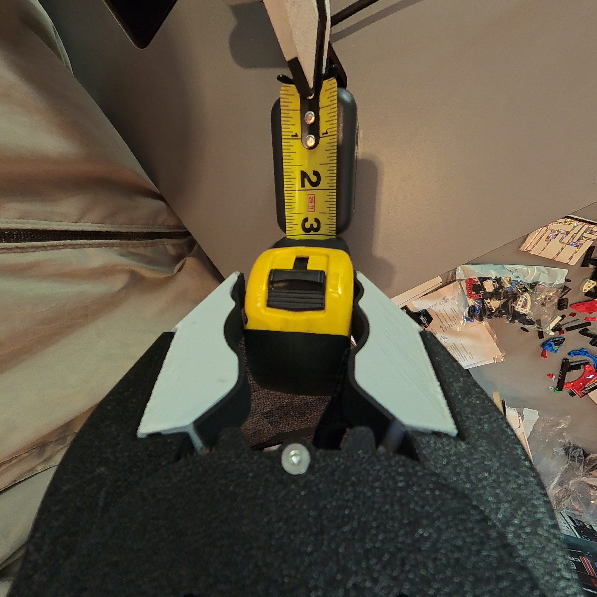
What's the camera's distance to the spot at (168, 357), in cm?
8.0

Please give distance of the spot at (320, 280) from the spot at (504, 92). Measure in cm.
18.0

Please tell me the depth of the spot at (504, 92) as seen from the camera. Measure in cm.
15.8

